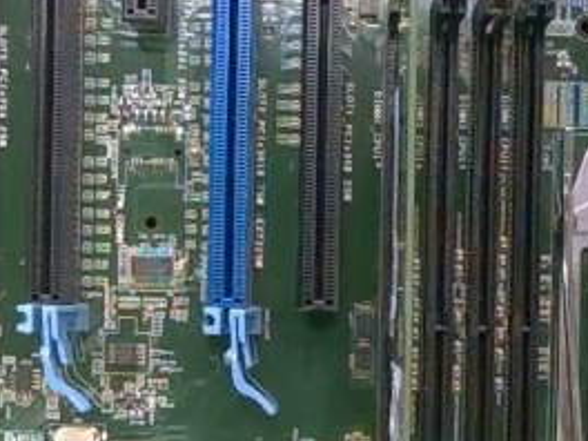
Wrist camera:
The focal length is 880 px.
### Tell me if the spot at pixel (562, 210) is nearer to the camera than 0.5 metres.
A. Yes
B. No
A.

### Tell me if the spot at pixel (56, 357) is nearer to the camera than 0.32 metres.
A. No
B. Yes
B.

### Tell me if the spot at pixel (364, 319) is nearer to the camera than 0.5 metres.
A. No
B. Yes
B.

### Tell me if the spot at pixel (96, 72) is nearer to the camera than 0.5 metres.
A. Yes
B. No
A.

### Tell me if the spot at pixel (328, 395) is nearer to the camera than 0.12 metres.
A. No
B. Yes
A.

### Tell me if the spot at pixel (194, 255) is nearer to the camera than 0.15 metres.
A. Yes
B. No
B.

